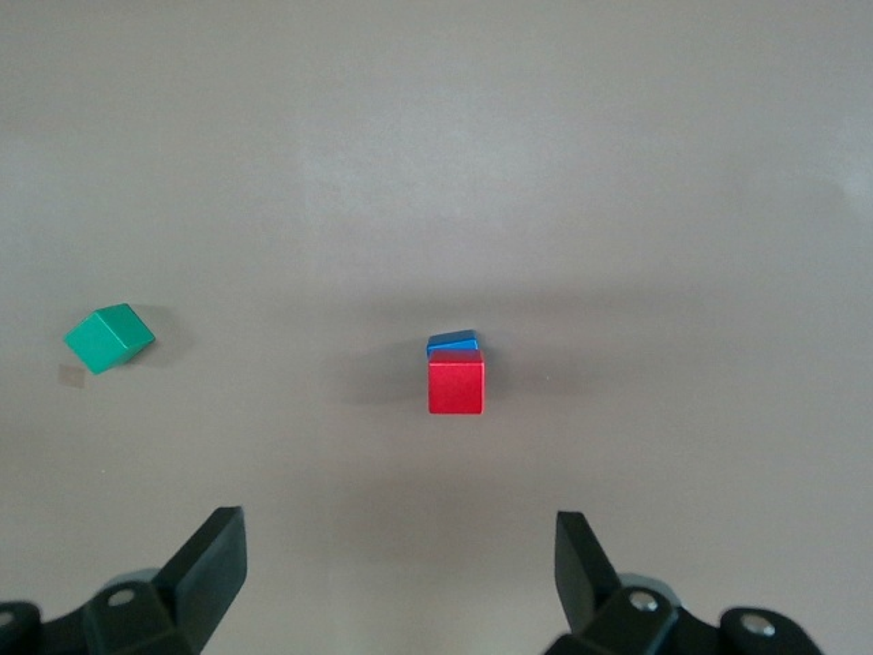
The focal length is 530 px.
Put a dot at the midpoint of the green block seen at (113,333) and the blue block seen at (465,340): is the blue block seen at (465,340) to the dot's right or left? right
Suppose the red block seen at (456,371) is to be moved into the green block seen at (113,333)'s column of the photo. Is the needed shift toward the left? yes
